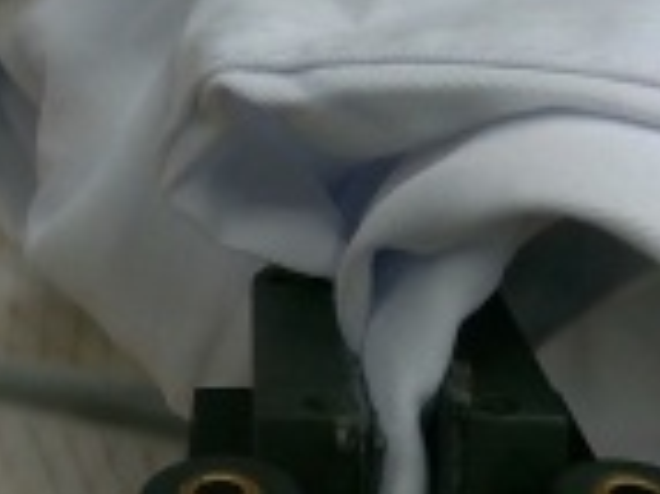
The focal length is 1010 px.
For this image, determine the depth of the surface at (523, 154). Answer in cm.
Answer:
About 8.3 centimeters
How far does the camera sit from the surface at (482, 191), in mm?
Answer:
About 83 millimeters
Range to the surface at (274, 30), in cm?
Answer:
About 9.4 centimeters
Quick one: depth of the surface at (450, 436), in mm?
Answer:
About 81 millimeters
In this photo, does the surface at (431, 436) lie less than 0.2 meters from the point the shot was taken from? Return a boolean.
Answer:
True
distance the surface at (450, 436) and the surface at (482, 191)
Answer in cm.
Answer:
About 2.0 centimeters
